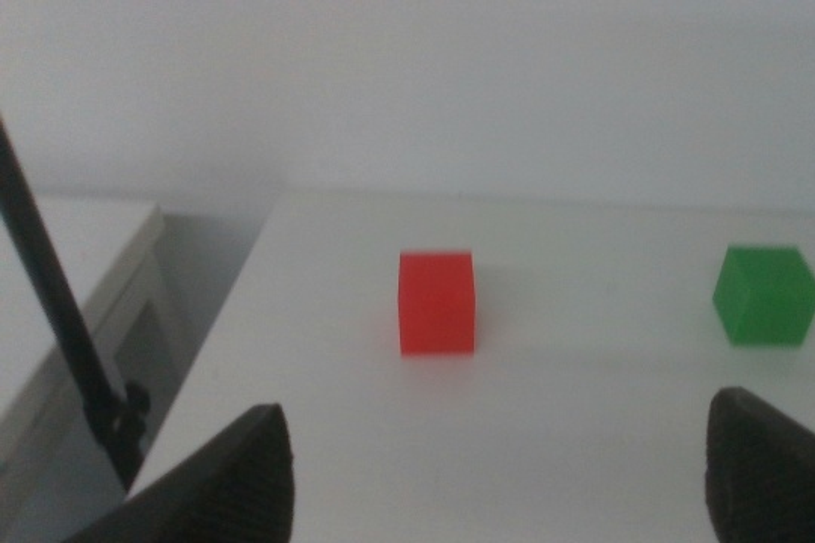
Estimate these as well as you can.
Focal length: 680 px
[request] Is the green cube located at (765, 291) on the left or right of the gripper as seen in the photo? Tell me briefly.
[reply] Should be right.
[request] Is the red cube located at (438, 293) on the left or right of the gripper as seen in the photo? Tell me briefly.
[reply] Should be left.
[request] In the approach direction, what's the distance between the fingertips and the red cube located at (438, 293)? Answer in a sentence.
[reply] The red cube located at (438, 293) is 31.2 centimetres ahead.
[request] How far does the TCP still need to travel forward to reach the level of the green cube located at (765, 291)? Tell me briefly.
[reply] About 33.0 centimetres, forward only.
